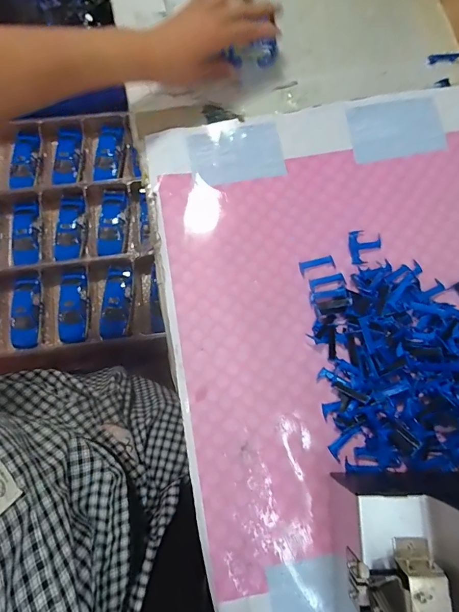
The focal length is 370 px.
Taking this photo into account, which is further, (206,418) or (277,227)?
(277,227)

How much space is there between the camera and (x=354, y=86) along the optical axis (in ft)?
1.491

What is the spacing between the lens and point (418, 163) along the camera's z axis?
43.1cm

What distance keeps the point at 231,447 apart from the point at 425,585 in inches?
7.13

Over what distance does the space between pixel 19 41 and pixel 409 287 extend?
427 millimetres

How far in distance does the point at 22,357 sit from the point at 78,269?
17.4 centimetres

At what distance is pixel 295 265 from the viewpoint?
0.405 m

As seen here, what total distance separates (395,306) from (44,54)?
401 millimetres

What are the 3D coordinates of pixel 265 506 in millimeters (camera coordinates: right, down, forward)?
(34, 188, 349)

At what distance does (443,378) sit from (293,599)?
0.809 feet

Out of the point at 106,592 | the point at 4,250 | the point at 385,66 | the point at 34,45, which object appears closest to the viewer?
the point at 34,45

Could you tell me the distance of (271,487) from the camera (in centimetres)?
35.3

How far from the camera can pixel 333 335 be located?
1.254 ft

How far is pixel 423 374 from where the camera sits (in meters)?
0.369

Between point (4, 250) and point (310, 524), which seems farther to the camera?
point (4, 250)

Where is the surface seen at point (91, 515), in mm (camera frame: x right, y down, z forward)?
(-141, 214, 379)

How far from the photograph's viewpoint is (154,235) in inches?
16.49

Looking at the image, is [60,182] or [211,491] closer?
[211,491]

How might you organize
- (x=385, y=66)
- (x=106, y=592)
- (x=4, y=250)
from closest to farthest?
(x=106, y=592), (x=385, y=66), (x=4, y=250)

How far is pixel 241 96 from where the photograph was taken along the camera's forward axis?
1.497ft

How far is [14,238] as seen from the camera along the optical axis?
0.694m

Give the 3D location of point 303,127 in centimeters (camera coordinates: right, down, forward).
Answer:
(8.8, -21.2, 44.0)

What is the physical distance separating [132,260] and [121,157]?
9.43 inches
